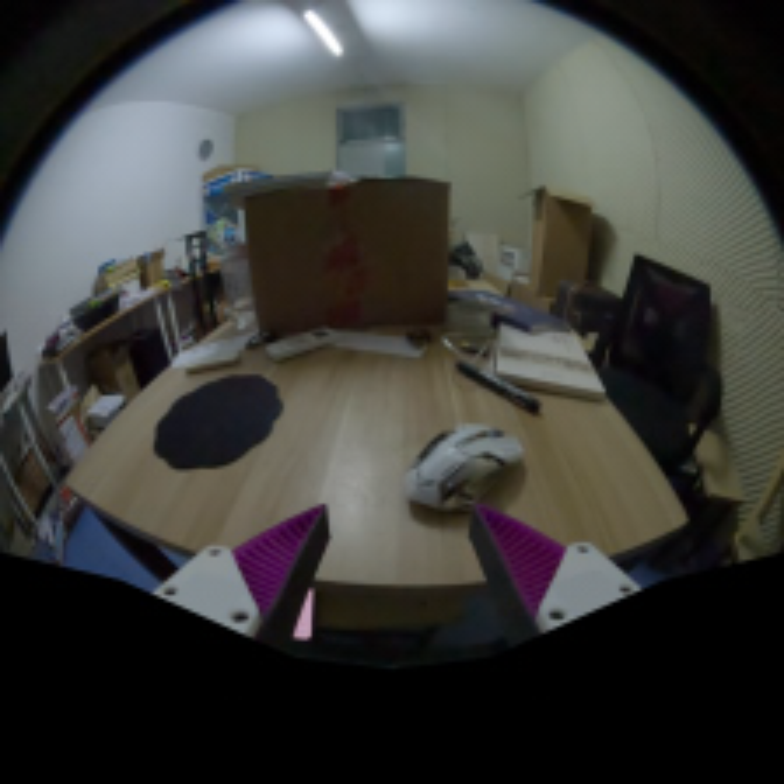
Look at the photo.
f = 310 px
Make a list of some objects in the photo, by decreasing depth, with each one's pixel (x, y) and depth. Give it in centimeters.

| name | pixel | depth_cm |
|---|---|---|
| brown cardboard box | [519, 292] | 226.2 |
| brown cardboard box | [152, 267] | 178.4 |
| brown cardboard box | [561, 222] | 160.6 |
| brown cardboard box | [369, 250] | 55.3 |
| open notebook | [547, 362] | 44.3 |
| black pen | [498, 386] | 39.4 |
| black mouse pad | [215, 425] | 35.1 |
| white computer mouse | [453, 474] | 23.4 |

